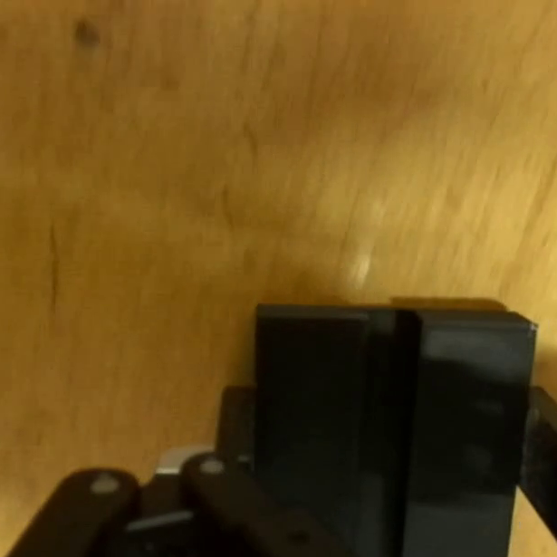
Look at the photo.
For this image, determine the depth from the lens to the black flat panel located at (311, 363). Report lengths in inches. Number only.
5.8
